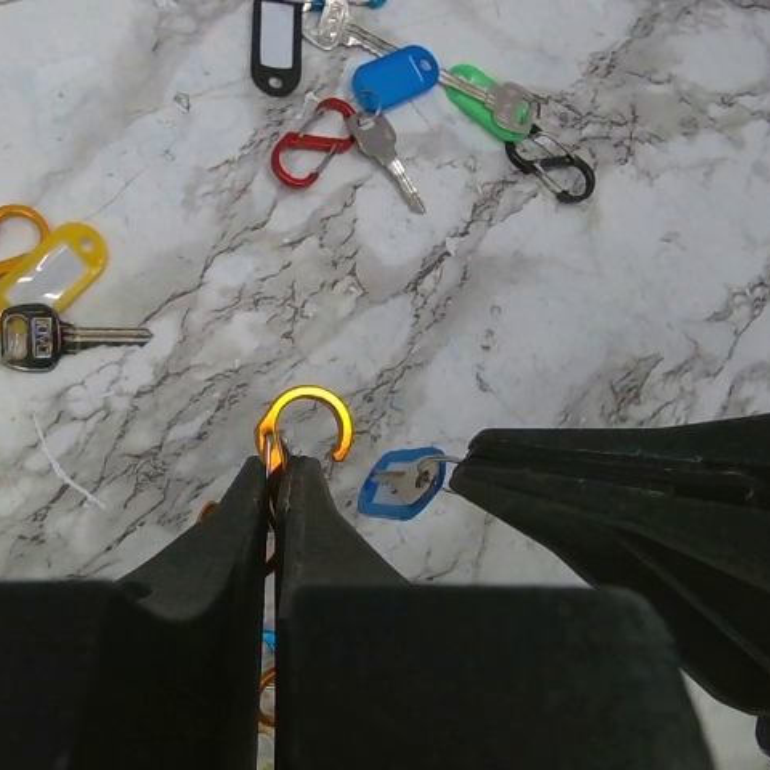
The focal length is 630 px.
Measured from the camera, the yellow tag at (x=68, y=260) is 233 mm away.
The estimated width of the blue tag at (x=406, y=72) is 21 mm.
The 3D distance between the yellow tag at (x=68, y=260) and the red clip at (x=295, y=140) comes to 108 mm.
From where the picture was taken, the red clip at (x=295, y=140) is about 267 mm away.
